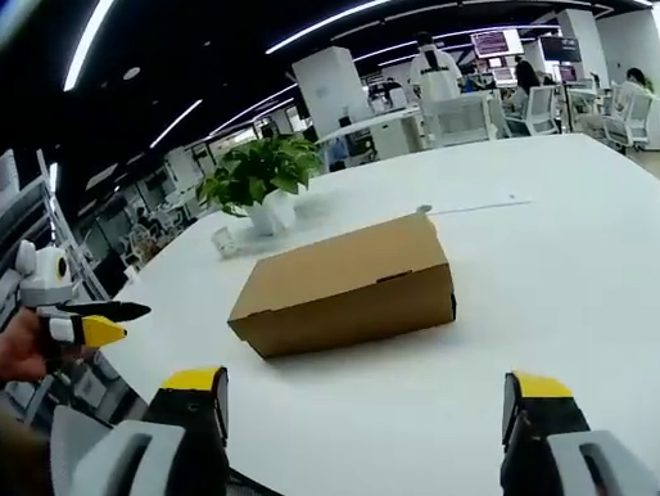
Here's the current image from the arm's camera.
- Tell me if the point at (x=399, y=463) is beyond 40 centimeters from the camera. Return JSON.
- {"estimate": false}
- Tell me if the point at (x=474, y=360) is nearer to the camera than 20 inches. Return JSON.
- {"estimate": true}
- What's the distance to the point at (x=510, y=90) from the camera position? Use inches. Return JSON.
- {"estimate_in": 81.3}
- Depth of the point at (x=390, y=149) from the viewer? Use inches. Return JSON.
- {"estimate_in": 122.9}
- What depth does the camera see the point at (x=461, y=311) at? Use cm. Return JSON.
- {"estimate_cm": 31.6}
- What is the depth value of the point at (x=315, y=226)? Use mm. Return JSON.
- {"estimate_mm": 764}
